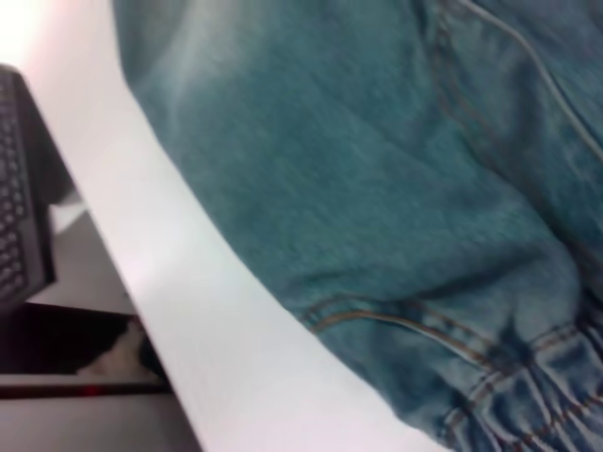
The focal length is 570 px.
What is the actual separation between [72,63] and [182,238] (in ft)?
0.577

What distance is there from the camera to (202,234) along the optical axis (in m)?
0.327

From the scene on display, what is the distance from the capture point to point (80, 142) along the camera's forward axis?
1.293 feet

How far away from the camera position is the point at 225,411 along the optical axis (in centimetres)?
29.8

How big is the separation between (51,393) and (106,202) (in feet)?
1.085

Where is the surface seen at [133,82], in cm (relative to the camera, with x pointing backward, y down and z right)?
(-36.3, -9.2, -11.0)

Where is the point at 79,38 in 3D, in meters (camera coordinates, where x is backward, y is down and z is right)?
(-0.413, -0.136, -0.163)

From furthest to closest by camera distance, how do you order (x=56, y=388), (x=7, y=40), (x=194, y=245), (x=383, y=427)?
(x=56, y=388), (x=7, y=40), (x=194, y=245), (x=383, y=427)

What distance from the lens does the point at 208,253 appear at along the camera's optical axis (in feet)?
1.054

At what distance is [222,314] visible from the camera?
1.014 feet

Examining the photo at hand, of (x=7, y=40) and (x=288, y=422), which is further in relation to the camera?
(x=7, y=40)

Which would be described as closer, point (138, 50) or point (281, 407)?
point (281, 407)

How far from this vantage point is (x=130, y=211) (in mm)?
359

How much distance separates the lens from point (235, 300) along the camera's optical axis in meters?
0.307

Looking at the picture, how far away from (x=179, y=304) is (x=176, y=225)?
4.7cm

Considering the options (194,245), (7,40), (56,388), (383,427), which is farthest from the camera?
(56,388)

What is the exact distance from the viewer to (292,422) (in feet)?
0.909

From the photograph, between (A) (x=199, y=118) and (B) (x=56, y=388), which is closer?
(A) (x=199, y=118)

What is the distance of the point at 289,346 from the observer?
285 mm

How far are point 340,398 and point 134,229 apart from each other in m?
0.170

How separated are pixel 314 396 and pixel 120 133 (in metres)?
0.216

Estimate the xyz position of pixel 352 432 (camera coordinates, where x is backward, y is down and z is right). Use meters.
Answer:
(-0.261, 0.093, 0.021)

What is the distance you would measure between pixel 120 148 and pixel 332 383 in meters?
0.210
